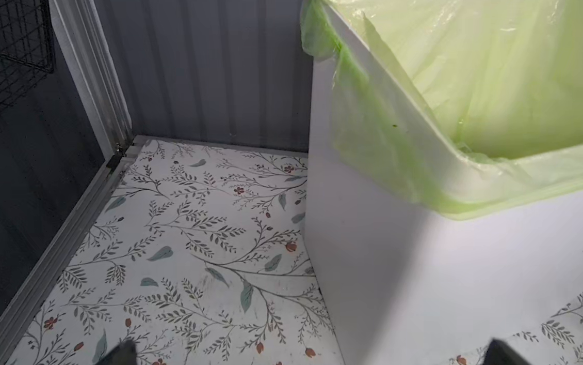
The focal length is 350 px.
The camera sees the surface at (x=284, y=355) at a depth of 15.8 in.
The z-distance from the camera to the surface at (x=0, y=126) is 16.9 in.
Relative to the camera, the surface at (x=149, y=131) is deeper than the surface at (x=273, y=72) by 4.5 in.
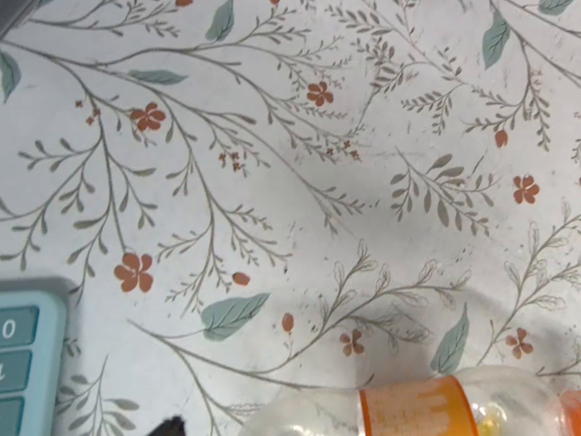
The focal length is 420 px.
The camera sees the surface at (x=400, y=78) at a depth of 9.4 in.
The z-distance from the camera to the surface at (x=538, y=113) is 8.9 in.
